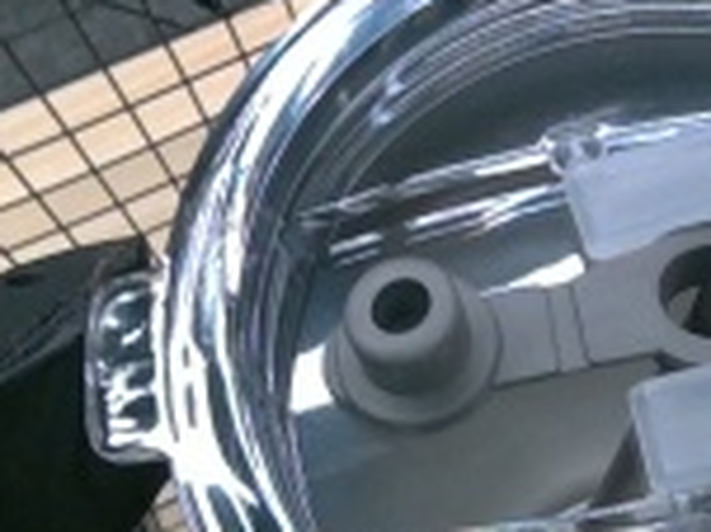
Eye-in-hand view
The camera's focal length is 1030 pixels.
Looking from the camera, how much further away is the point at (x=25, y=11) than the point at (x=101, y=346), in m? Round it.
1.28

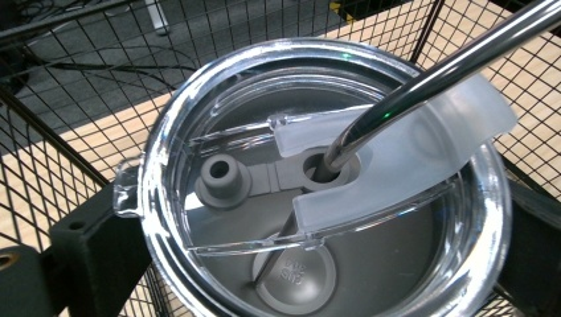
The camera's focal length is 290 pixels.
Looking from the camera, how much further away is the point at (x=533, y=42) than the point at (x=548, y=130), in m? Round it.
0.08

